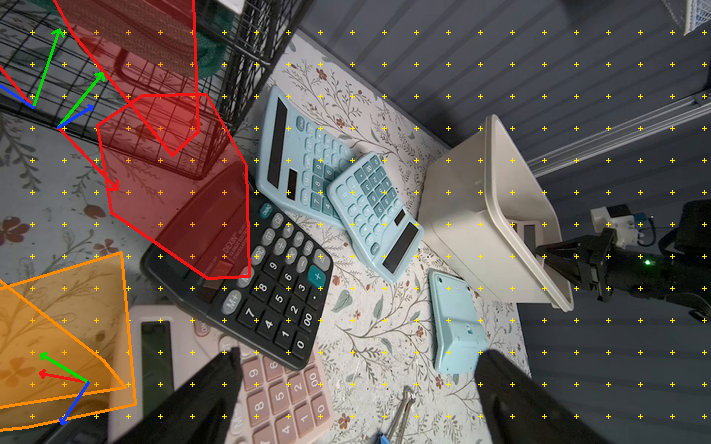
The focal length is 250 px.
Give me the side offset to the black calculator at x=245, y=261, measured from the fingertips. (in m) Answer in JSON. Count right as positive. {"right_m": -0.090}
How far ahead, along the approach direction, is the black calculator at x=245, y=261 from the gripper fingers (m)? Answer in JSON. {"result_m": 0.108}
